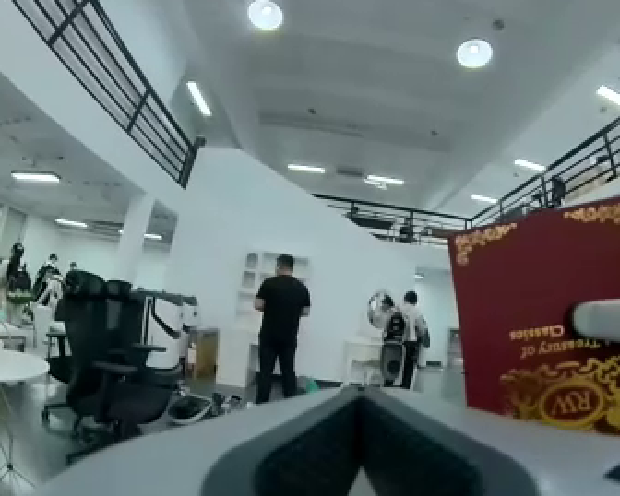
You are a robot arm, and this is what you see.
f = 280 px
As seen in the photo, which lies farther from the camera: pixel x=307, y=15 or pixel x=344, y=146?
The farther one is pixel x=344, y=146.

how far away is pixel x=157, y=176 from pixel x=368, y=111
Roughly is fine.
About 15 ft.

what depth is pixel x=120, y=194 at
Roughly is fine.
Pixel x=120, y=194 sits about 14 ft away.

Would pixel x=194, y=78 be more than 40 ft from the camera in this shot?
No.

Distance of pixel x=157, y=176 from the lens? Roughly is fine.
Its depth is about 12 ft.

Need the closer of pixel x=179, y=198 and pixel x=368, y=111 to the camera.
Pixel x=179, y=198, it seems.

